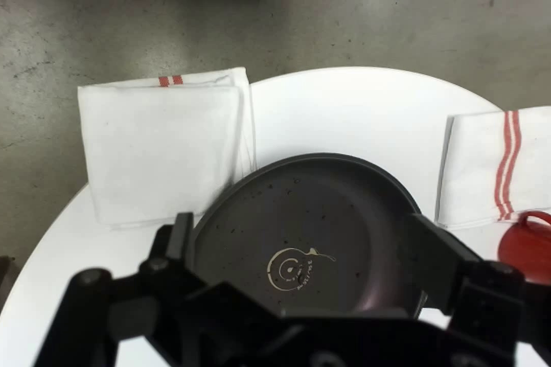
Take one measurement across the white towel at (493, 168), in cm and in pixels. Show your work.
Real size ≈ 15.0 cm
Edge pixels: (493, 112), (493, 222)
Apparent size = 222 - 112 = 110 px
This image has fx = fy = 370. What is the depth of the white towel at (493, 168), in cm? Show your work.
Distance = focal length × real size / apparent size = 370 × 15.0 / 110 = 50.5 cm
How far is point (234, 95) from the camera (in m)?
0.374
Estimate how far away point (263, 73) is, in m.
1.145
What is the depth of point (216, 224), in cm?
42.6
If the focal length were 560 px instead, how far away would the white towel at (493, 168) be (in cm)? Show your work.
Distance = focal length × real size / apparent size = 560 × 15.0 / 110 = 76.4 cm
